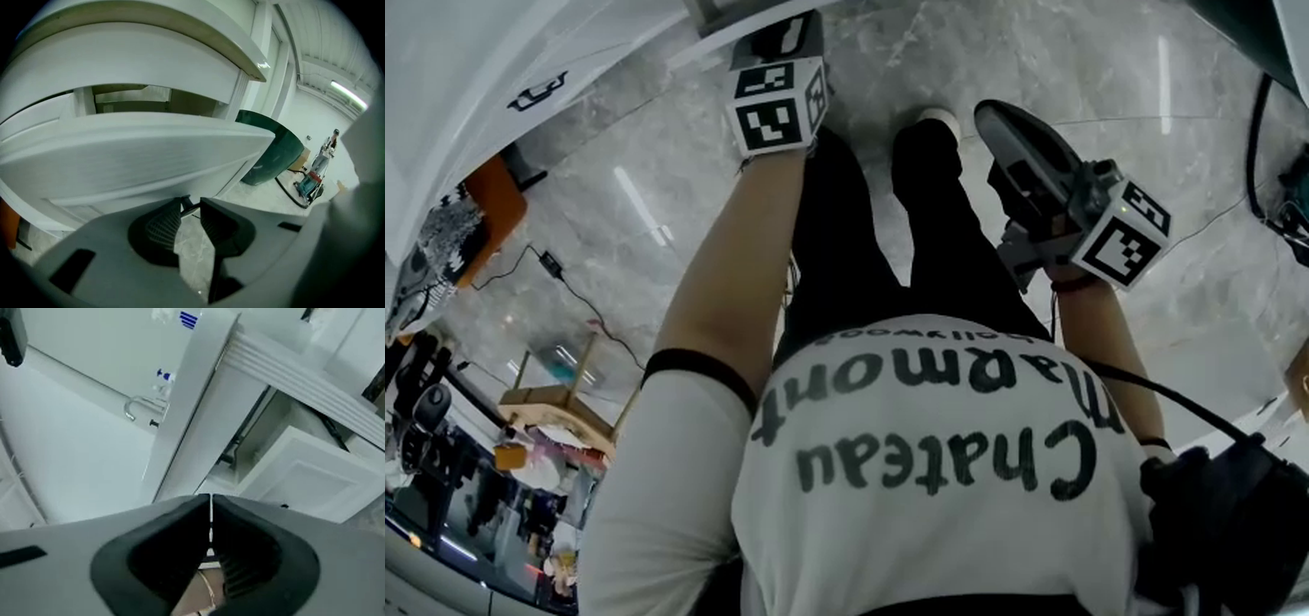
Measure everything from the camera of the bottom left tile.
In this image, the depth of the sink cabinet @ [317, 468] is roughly 0.237 m.
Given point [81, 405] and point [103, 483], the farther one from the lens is point [103, 483].
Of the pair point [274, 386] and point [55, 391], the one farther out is point [55, 391].
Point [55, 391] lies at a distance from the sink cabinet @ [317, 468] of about 1.376 m.
